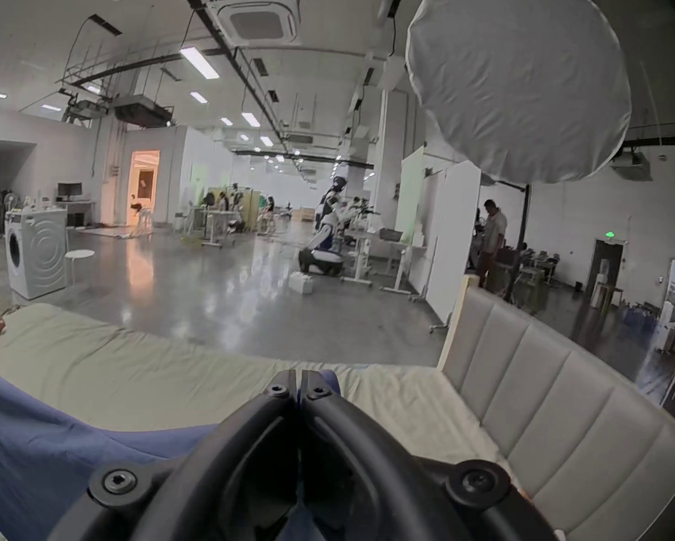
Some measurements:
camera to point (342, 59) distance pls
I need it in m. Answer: 4.817 m
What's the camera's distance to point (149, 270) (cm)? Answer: 290.5 cm
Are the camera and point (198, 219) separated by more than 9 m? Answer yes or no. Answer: no
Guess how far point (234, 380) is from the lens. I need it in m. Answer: 0.731 m
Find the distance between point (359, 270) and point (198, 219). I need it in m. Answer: 4.580 m
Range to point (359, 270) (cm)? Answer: 406.3 cm
